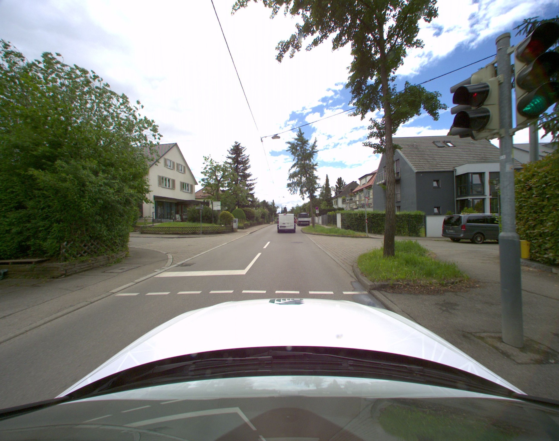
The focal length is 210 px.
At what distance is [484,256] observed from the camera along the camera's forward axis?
751cm

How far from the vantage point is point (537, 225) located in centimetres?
513

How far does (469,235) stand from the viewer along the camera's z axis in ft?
43.0

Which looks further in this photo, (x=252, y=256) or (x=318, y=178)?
(x=318, y=178)

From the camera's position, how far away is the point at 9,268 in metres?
5.47

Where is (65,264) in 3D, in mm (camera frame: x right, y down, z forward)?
(-5757, 1170, 5531)

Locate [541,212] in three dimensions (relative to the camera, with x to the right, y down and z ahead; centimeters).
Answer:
(622, -16, 505)

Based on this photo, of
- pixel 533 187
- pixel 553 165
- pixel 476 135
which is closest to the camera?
pixel 476 135

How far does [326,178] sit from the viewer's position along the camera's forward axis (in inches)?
2271

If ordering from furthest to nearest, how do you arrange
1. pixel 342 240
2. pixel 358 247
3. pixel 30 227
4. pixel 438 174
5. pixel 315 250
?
pixel 438 174
pixel 342 240
pixel 358 247
pixel 315 250
pixel 30 227

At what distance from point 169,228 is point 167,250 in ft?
30.0

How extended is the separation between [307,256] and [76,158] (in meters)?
8.25

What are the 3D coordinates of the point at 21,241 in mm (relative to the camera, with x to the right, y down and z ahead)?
(-7340, 624, 5858)

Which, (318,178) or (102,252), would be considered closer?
(102,252)

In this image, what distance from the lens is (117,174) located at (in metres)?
7.12

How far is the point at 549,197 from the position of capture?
4863mm

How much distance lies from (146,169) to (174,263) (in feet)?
13.5

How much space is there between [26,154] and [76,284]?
4.39 metres

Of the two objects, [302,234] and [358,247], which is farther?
[302,234]

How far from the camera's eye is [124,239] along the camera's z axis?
7983 millimetres

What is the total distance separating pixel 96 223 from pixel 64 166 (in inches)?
74.5

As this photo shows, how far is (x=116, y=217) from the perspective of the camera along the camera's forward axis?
7209 mm

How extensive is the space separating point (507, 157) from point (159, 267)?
27.1 feet
